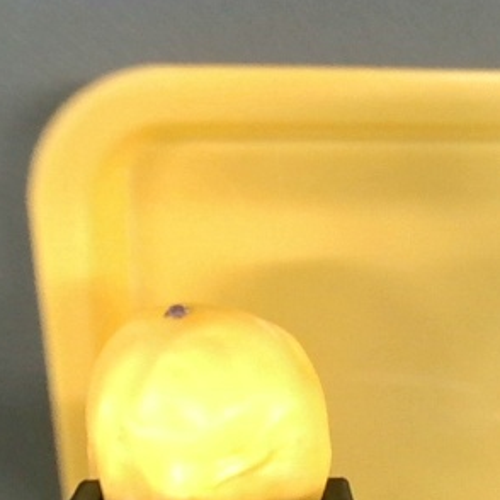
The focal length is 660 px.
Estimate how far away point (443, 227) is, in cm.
22.0
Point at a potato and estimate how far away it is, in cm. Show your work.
Location: (208, 466)
Edges: (99, 484), (322, 490)
Size in pixels = √((322 − 99)² + (490 − 484)²) = 223 px
Physical size ≈ 4.9 cm
Distance from the camera = focal length × physical size ÷ size in pixels = 660 × 4.9 ÷ 223 = 14.5 cm
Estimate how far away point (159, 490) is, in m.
0.14
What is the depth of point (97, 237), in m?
0.19
